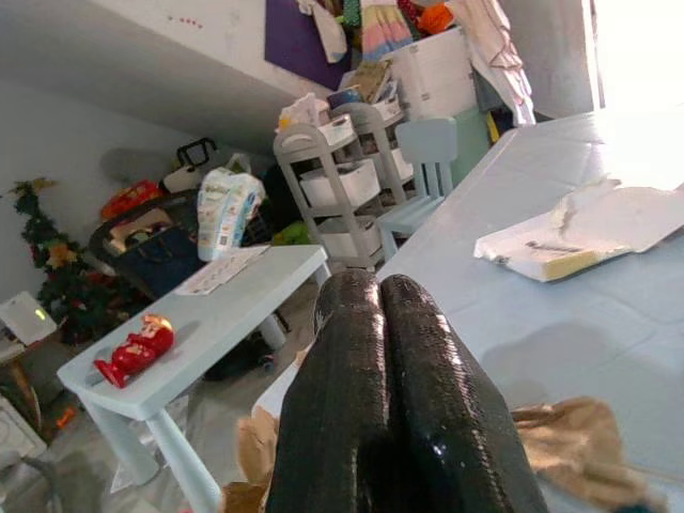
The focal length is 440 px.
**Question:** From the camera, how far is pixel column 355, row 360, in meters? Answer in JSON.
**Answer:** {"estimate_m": 0.064}

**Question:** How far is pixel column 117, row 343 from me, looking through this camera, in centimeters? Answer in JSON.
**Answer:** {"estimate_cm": 120.8}

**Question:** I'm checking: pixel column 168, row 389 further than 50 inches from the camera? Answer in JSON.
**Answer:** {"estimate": false}

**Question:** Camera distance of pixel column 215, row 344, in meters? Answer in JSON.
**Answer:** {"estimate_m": 1.017}

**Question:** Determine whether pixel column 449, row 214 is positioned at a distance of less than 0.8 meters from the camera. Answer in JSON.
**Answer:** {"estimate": true}

